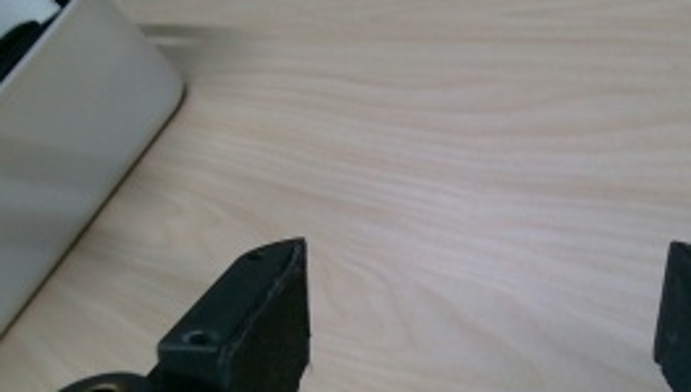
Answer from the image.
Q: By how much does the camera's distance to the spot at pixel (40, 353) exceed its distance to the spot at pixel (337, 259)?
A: Just about 8.3 centimetres.
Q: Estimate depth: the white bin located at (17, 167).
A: Somewhere near 36.6 centimetres.
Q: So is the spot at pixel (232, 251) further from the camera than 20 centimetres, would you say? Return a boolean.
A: True
